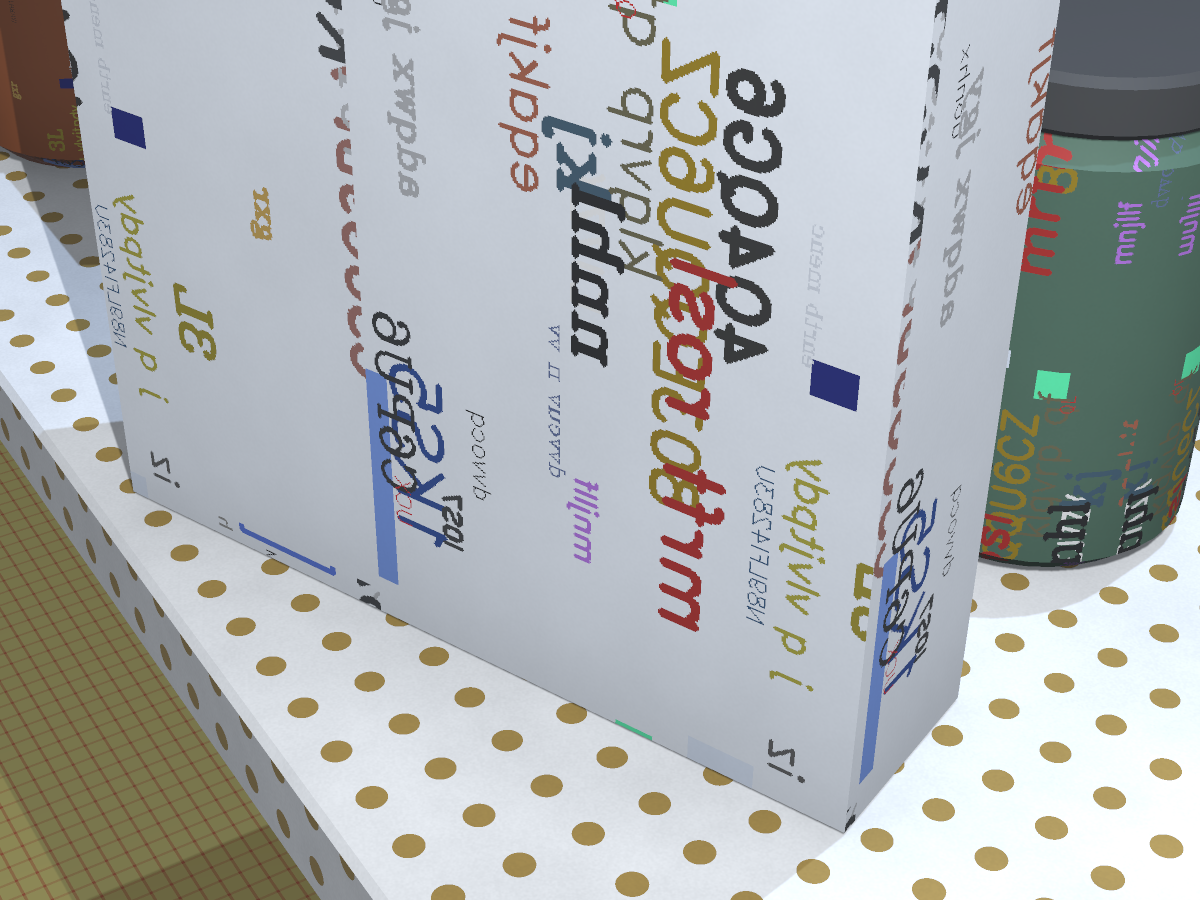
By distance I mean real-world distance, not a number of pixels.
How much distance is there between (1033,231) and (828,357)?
0.102 m

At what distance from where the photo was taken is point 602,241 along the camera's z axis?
399mm

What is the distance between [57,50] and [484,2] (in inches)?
12.55

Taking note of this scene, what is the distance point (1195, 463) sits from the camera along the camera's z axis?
556 mm

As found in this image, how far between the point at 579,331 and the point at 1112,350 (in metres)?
0.137

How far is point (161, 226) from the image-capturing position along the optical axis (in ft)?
1.570

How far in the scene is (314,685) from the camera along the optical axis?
477 mm

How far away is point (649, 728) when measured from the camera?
1.511 feet

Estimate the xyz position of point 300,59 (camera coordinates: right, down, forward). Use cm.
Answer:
(-6.2, -8.1, 42.4)

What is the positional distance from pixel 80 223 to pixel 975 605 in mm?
325

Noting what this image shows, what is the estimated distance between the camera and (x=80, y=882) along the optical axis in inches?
51.67

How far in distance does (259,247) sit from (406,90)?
6.8cm

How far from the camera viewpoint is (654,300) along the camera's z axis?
1.306 ft

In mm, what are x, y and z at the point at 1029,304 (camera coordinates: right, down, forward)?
(99, -34, 470)

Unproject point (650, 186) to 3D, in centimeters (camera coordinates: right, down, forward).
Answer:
(1.0, -5.0, 38.5)

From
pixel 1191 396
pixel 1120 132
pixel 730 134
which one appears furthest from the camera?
pixel 1191 396

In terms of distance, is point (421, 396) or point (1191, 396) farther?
point (1191, 396)

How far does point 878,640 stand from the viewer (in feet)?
1.360

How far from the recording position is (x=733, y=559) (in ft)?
1.375

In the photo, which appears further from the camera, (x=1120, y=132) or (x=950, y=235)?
(x=1120, y=132)

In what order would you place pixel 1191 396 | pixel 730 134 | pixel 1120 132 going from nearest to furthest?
pixel 730 134 → pixel 1120 132 → pixel 1191 396

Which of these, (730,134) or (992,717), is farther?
(992,717)

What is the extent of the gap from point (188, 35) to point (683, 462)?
143 mm
